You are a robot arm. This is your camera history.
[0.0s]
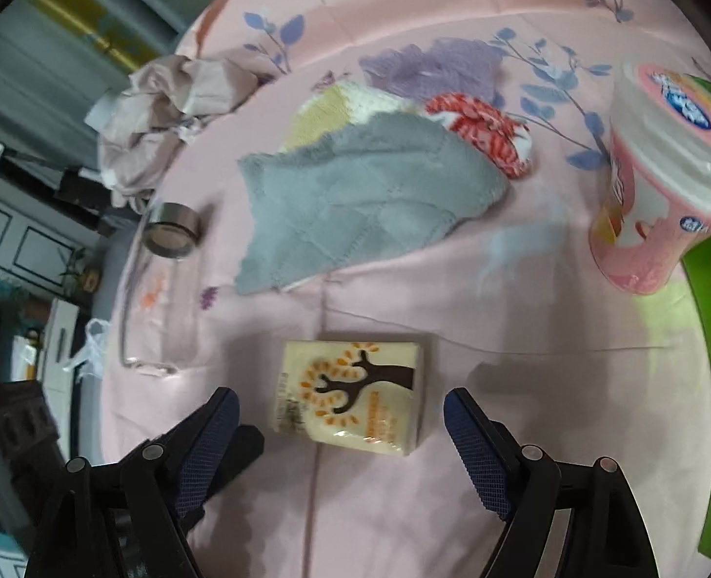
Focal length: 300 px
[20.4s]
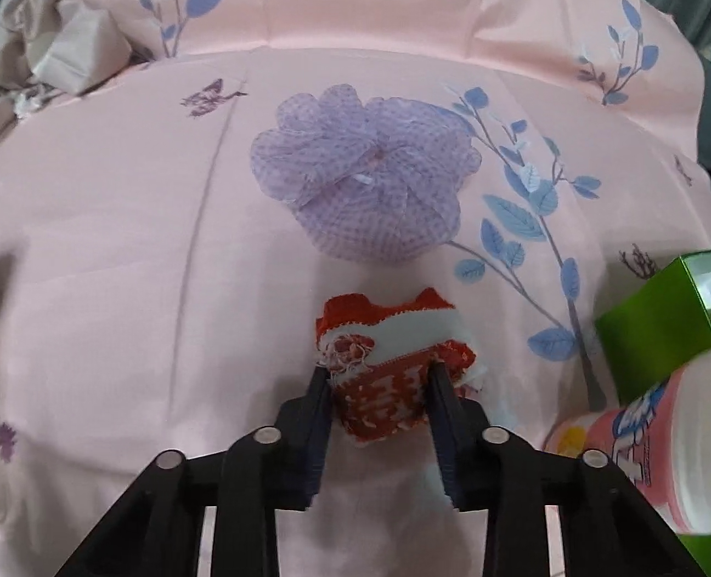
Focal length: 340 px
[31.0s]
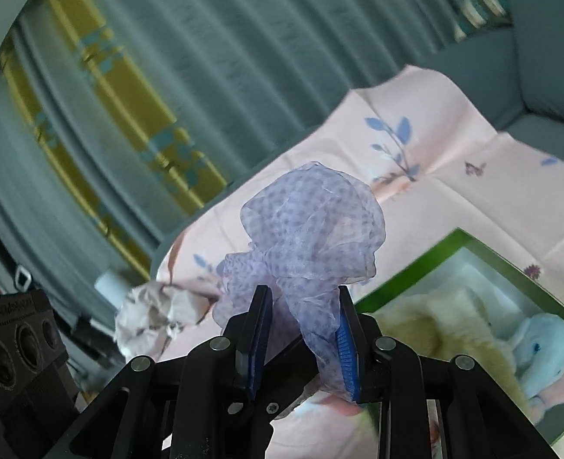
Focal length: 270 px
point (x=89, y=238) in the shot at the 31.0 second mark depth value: 1.21 m.
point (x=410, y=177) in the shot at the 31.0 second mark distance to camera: 0.56 m.
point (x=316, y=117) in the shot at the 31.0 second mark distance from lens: 1.00 m.
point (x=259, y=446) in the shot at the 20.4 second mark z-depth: 0.07 m.
